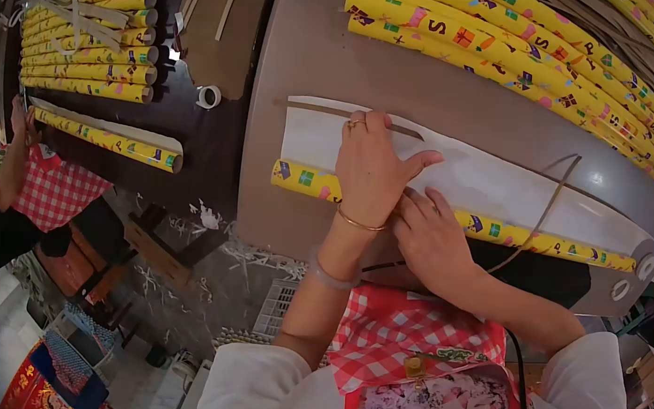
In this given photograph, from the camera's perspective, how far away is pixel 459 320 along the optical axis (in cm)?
36.5

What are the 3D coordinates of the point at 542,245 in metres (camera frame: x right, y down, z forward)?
(0.316, 0.068, 0.336)

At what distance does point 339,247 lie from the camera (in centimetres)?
29.4

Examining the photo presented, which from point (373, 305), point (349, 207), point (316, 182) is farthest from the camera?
point (373, 305)

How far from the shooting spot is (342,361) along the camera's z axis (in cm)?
25.2

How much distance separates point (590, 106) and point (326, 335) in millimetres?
431

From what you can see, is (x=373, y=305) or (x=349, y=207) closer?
(x=349, y=207)

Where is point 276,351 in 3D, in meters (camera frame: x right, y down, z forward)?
(-0.061, 0.164, 0.289)

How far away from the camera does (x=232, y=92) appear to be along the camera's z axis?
0.35 metres

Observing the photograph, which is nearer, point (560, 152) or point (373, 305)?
point (560, 152)

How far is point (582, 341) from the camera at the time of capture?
202 millimetres

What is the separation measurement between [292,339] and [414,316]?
182 millimetres

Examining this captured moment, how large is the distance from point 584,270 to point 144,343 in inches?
137.34

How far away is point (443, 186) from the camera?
354mm

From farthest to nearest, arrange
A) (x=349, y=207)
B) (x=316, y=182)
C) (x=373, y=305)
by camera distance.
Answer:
(x=373, y=305) → (x=316, y=182) → (x=349, y=207)

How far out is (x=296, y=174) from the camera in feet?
1.18

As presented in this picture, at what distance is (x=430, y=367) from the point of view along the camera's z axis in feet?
0.81

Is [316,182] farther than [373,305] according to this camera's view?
No

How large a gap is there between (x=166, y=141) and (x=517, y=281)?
1.982 feet

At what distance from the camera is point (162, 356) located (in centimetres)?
255.8

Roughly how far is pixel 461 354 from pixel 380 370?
156 millimetres

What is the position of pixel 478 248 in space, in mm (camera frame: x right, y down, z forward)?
(203, 63, 349)

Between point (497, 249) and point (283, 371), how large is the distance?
321mm
